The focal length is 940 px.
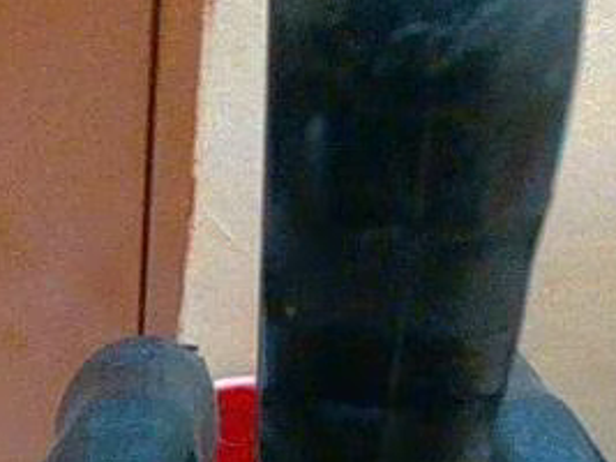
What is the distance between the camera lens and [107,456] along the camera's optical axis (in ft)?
0.217

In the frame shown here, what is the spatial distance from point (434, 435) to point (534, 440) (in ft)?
0.061

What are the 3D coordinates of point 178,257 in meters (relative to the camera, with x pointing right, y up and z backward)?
(-0.106, -0.022, -0.753)

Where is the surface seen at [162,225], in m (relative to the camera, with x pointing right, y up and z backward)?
(-0.117, 0.005, -0.739)

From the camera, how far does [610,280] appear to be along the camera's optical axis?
68.5 cm

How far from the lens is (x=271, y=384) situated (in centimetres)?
5.7

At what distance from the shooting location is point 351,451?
0.057 meters

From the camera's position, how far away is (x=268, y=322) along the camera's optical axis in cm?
5.7

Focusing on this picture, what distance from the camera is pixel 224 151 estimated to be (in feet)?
2.292

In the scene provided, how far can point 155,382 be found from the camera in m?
0.077

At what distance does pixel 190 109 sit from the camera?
684 mm

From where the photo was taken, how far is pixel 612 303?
2.277 feet

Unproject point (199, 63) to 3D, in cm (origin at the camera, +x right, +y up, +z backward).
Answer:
(-7.8, 11.8, -66.3)
